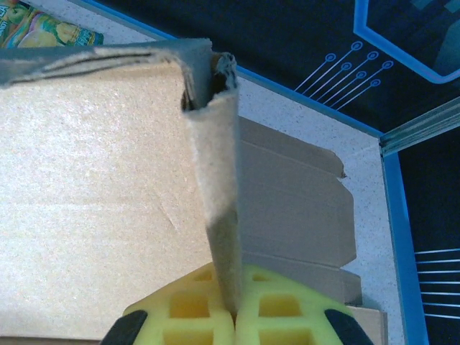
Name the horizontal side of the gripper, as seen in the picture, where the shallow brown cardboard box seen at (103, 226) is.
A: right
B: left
B
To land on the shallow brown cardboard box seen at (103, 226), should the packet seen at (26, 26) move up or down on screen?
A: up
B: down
B
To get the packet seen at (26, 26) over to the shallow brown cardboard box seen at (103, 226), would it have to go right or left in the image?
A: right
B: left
A
